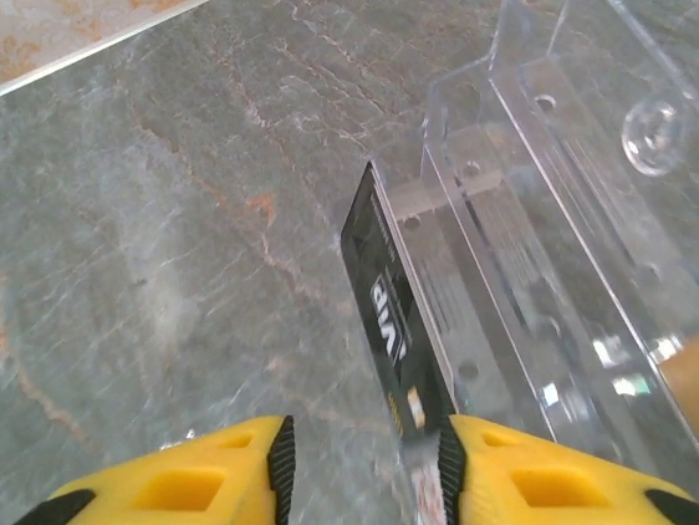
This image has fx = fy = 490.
[request] So is the surface at (374,49) further from the camera than 50 centimetres, would you say? Return a boolean.
[reply] false
[request] I wonder if the surface at (210,449) is further away from the camera than the surface at (169,117). Return a boolean.
[reply] false
[request] The surface at (102,310) is it farther from camera than the surface at (478,454)? Return a boolean.
[reply] true
[request] Depth of the surface at (377,291) from the viewer?
[reply] 18.2 centimetres
[request] How far into the scene is the surface at (180,458), counting from the camera?
[reply] 7.4 centimetres
[request] How far apart are the surface at (478,454) and the surface at (377,291) in real space, point to point?
[reply] 11.0 centimetres
